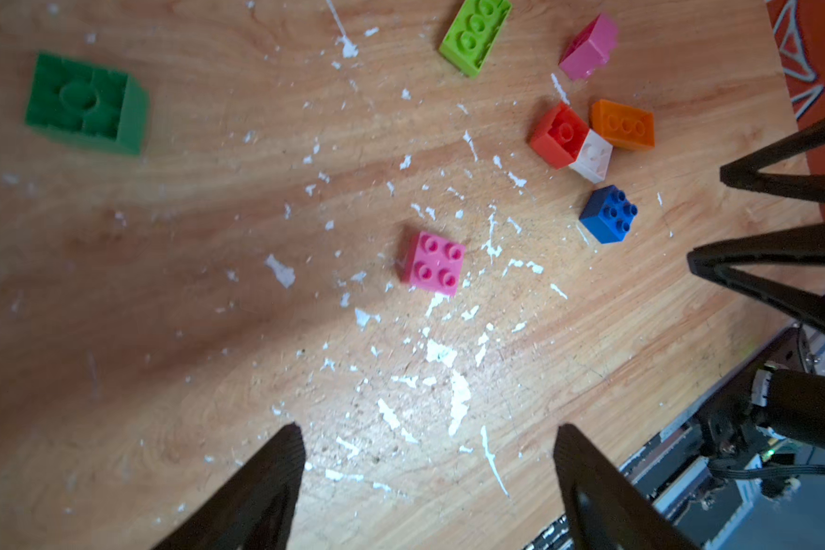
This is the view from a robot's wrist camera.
Quick one: tapping the pink brick at x=434, y=262 to move it farther from the green brick at x=88, y=102. right or left side, as seen in the image?
left

Split the photo with one vertical cut so the green brick at x=88, y=102 and the pink brick at x=434, y=262 land in different parts: is the green brick at x=88, y=102 in the right or left part?
left

Sorting items by how far they are from the camera, closest first, does the lime brick at x=476, y=29 come after the green brick at x=88, y=102?
yes

To bring the camera into contact with one of the green brick at x=88, y=102 or the lime brick at x=476, y=29, which needs more travel?
the lime brick

